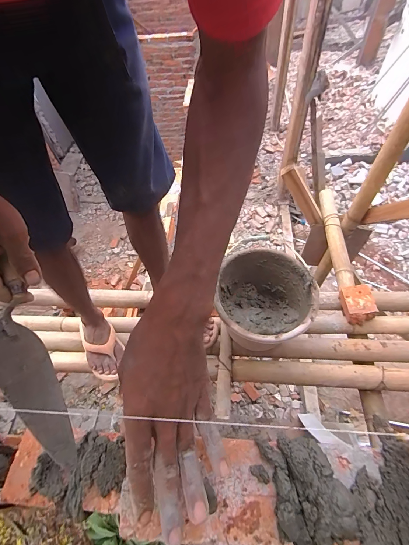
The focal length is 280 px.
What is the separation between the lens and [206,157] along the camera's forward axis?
0.244m

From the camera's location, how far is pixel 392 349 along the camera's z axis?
2.529 feet

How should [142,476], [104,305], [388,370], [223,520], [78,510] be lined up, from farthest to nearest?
[104,305]
[388,370]
[78,510]
[223,520]
[142,476]

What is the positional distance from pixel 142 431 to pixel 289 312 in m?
0.620

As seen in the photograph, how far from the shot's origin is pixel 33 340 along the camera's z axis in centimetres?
34.1

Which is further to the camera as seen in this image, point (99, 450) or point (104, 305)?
point (104, 305)

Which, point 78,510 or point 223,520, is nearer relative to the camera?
point 223,520

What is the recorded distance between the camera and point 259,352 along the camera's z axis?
32.31 inches

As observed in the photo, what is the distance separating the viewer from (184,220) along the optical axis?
25.5 cm

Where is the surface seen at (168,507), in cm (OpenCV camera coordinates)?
(-2.8, 18.6, 21.9)

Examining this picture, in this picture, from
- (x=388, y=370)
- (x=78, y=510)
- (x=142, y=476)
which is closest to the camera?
(x=142, y=476)

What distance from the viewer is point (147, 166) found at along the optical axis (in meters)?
0.539

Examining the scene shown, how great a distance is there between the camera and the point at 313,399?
2.455 metres

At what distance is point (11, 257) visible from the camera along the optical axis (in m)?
0.311

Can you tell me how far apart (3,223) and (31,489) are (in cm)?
30.9

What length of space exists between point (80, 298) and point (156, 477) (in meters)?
0.575

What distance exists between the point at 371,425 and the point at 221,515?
67.9 centimetres

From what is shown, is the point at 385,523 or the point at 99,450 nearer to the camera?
the point at 385,523

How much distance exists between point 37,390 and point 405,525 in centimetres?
36.8

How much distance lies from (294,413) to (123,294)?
7.033ft

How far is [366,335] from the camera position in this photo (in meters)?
0.841

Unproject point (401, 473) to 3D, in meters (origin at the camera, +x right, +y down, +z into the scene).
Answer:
(0.180, 0.185, 0.254)

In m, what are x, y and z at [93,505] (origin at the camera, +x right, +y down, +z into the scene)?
(-0.127, 0.264, 0.314)
